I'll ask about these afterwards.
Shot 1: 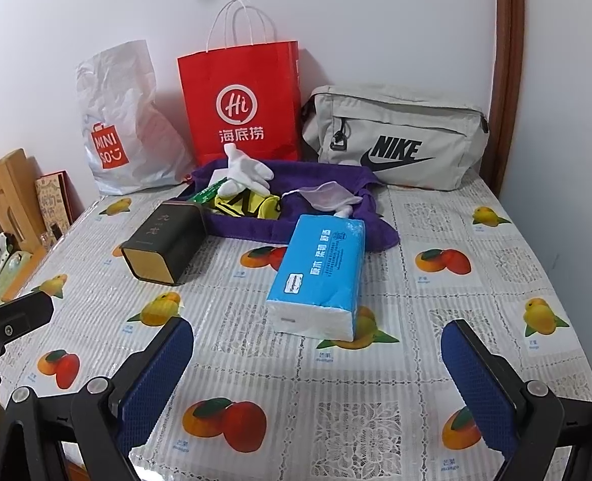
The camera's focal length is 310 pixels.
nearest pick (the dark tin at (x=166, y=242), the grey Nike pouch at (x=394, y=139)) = the dark tin
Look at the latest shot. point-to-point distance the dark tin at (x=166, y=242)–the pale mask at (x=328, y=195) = 28.1 centimeters
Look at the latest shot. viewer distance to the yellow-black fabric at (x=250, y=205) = 50.9 centimeters
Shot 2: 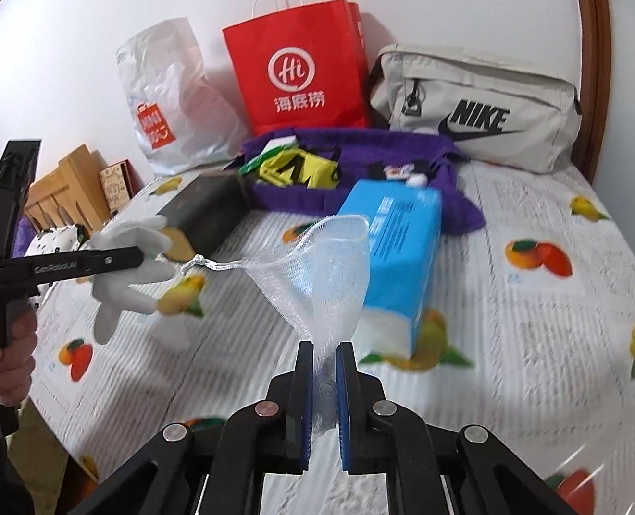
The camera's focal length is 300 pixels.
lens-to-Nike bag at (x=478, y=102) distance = 35.4 centimeters
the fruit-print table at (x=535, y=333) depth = 19.1 centimeters
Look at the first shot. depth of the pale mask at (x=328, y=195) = 53.3 centimeters
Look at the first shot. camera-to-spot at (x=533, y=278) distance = 35.6 centimeters
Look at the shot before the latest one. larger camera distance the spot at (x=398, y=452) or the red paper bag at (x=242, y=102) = the red paper bag at (x=242, y=102)
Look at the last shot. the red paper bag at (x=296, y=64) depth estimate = 43.7 centimeters
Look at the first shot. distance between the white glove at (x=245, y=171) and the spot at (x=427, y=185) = 34.8 centimeters
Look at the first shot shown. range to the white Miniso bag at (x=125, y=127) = 51.8 centimeters
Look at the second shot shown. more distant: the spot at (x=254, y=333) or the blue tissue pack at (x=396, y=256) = the spot at (x=254, y=333)
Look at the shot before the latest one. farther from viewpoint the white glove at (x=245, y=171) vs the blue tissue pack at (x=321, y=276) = the white glove
